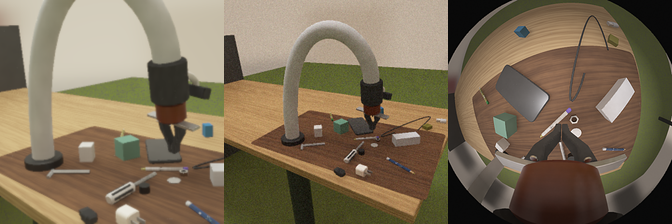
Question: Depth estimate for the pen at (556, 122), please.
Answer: 15.2cm.

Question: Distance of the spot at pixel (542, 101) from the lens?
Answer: 14.4cm.

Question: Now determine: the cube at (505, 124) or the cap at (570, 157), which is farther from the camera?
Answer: The cap.

